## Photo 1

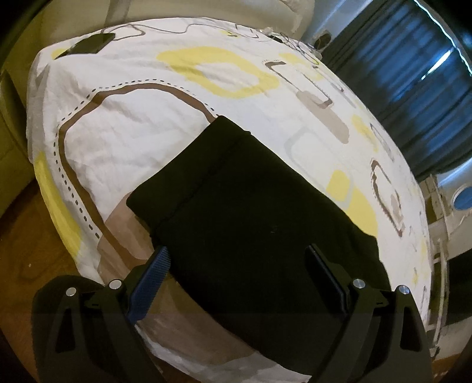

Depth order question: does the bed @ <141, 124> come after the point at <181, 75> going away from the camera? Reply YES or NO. NO.
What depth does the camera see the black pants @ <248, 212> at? It's about 16.5 centimetres away.
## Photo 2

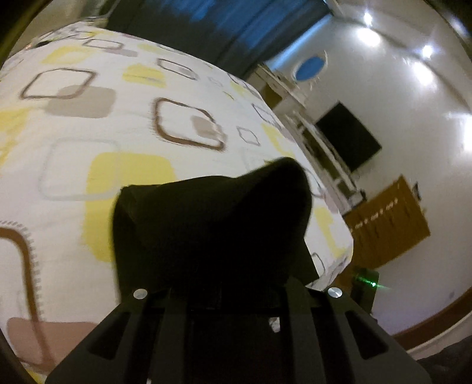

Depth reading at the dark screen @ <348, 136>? 173.2 centimetres from the camera.
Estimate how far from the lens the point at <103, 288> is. Maybe 16.0 centimetres.
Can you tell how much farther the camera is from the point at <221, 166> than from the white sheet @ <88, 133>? By about 22.8 centimetres.
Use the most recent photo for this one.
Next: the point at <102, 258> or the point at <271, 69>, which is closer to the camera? The point at <102, 258> is closer to the camera.
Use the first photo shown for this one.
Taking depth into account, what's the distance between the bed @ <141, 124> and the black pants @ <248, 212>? Straight line: 15.9 centimetres.
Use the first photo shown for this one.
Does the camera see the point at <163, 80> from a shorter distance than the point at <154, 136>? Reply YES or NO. NO.
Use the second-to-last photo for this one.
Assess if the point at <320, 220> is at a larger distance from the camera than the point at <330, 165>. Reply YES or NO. NO.
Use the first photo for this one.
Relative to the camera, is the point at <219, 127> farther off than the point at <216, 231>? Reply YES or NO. YES.
